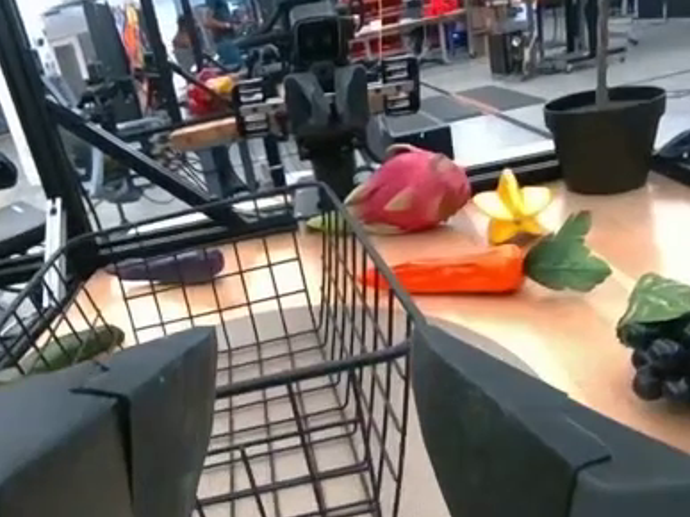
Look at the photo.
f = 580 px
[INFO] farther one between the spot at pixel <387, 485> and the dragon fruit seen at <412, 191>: The dragon fruit seen at <412, 191>
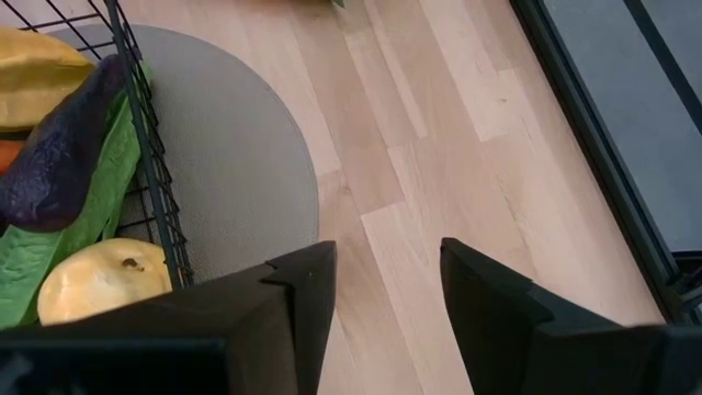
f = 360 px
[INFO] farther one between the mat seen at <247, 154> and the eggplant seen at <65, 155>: The mat
